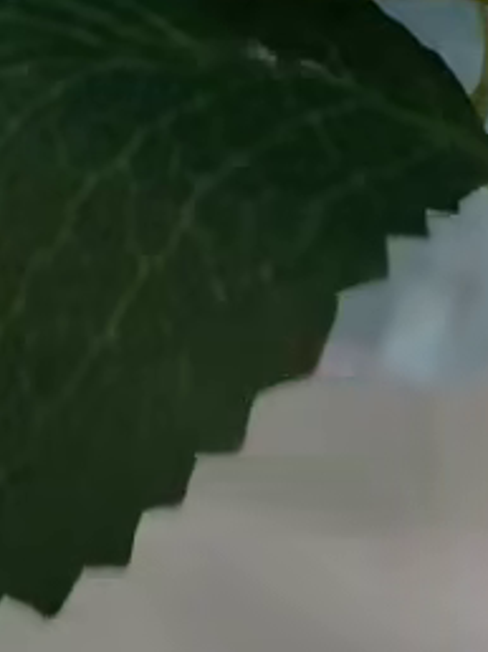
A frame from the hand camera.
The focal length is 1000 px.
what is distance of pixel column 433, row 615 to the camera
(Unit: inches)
6.9 inches
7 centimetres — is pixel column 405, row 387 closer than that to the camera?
no
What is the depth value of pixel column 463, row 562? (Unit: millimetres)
171 millimetres
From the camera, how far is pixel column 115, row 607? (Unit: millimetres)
188 millimetres
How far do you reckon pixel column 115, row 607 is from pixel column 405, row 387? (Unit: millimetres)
69 millimetres
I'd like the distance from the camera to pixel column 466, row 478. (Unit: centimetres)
16.5 centimetres
